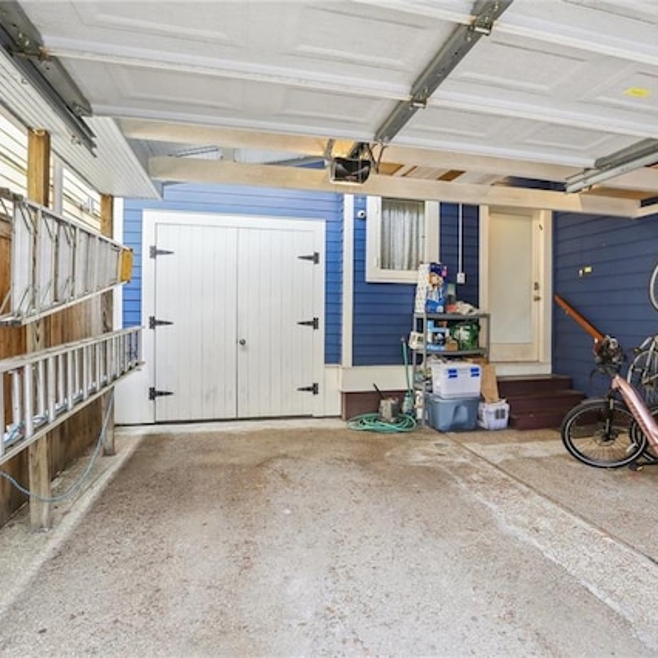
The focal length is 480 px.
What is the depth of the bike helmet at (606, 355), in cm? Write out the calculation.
Endpoints: (608, 335), (608, 371)
Real size ≈ 32.0 cm
Apparent size = 371 - 335 = 36 px
Distance from the camera = focal length * real size / apparent size = 480 * 32.0 / 36 = 426.7 cm
